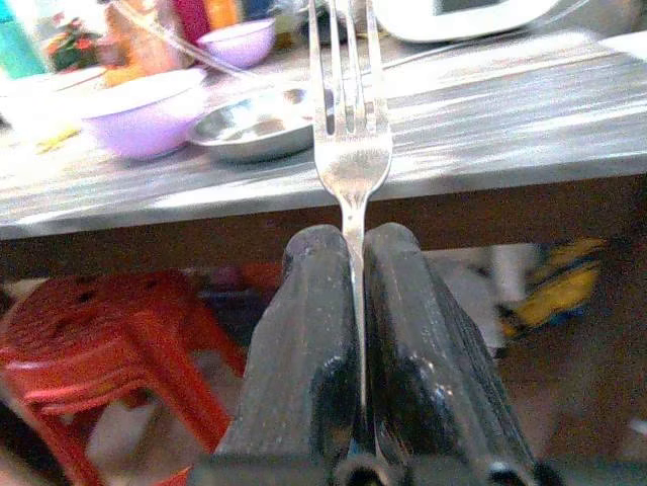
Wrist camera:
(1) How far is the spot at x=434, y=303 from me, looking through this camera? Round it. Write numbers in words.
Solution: seven centimetres
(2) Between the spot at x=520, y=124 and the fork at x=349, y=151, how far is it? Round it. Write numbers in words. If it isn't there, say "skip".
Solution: twenty-five centimetres
